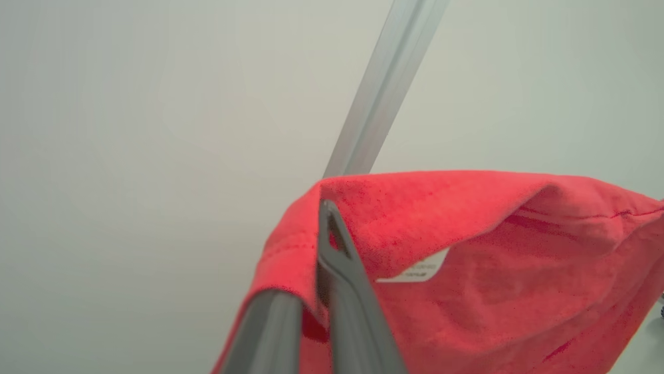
### what depth is pixel [46, 205] at
Report lengths in millimetres. Return JSON.
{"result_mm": 318}

### Now determine: pixel [286, 121] or pixel [71, 88], which is farther from the camera? Return JSON.
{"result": "pixel [286, 121]"}

### Verify: the pale wall at pixel [78, 165] has smaller depth from the camera than pixel [118, 373]. Return JSON.
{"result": true}

